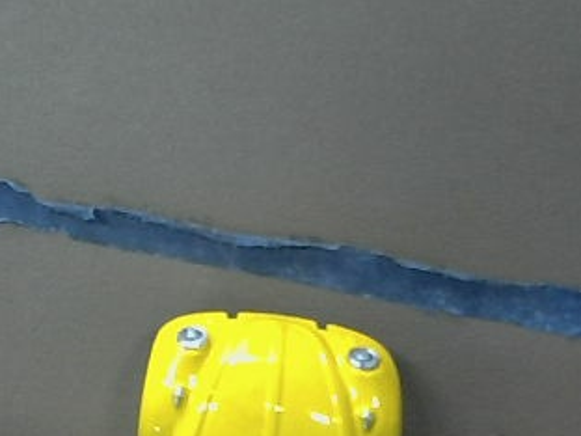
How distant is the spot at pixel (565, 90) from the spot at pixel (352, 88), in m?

0.042 meters

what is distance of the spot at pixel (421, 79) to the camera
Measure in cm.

17.7 centimeters

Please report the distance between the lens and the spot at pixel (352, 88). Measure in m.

0.177 meters

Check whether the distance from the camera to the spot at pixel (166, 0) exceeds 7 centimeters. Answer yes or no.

yes

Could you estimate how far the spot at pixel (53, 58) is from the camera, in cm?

17.3 centimeters

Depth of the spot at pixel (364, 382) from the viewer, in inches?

6.1 inches

